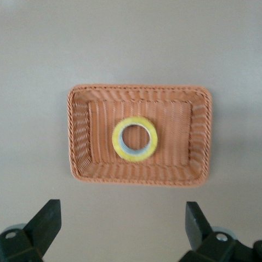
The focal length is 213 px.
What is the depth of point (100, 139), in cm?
58.5
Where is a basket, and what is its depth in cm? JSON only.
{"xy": [141, 89], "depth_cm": 50.2}
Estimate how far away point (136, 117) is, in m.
0.536
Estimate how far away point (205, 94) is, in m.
0.490
